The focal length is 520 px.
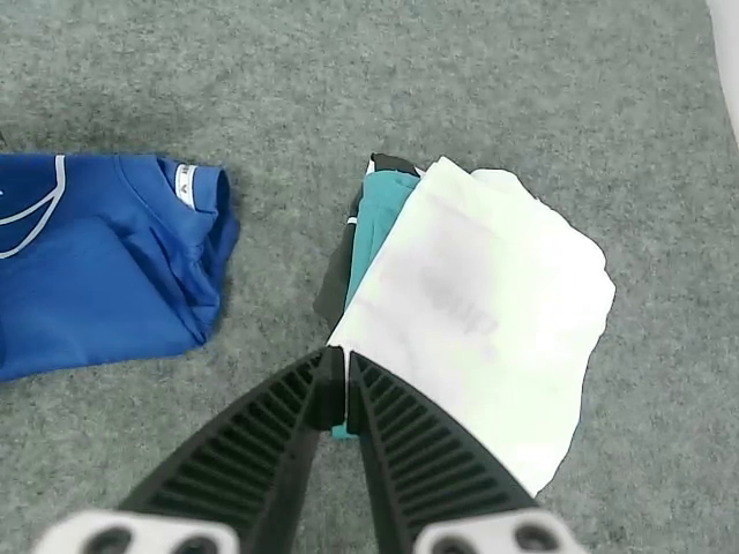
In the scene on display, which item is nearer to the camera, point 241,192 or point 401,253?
point 401,253

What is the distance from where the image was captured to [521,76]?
42.1 centimetres

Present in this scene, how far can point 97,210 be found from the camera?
0.31 m

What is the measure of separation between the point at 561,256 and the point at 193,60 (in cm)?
27.9

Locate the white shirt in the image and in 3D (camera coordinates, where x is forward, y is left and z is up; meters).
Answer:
(485, 313), at (0.308, -0.062, -0.021)

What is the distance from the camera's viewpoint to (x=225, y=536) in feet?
0.23

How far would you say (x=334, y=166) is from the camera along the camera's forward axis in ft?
1.20

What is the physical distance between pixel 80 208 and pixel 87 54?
11.2 cm

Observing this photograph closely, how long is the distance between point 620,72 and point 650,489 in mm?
333

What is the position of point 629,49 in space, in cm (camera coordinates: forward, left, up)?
(45.3, -21.6, 19.8)

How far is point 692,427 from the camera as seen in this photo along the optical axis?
38.3 centimetres

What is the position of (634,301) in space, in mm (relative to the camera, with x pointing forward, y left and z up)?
(396, -192, -18)

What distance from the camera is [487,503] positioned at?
83mm

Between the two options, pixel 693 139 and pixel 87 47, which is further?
pixel 693 139

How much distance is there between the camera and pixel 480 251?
31.3 centimetres

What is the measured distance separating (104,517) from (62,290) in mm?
275

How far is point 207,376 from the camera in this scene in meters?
0.32

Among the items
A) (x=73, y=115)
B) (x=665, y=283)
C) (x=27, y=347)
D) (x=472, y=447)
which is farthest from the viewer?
(x=665, y=283)
